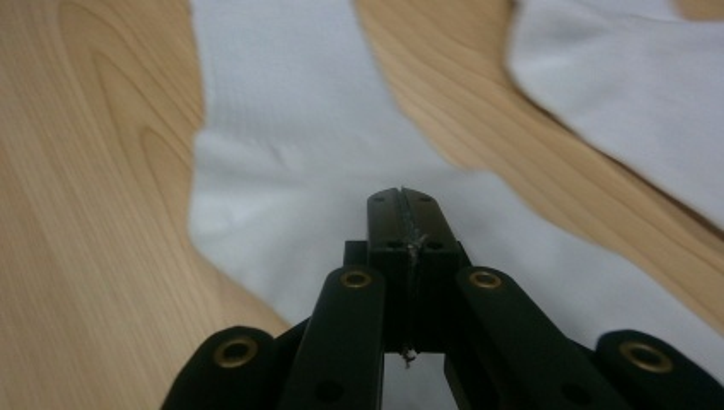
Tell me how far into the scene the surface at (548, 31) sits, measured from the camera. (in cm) 16.3
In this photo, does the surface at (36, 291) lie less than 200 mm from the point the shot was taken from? yes
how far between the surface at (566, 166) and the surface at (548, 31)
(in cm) 6.8
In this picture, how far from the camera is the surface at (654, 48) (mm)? 147
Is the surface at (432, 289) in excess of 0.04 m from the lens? yes
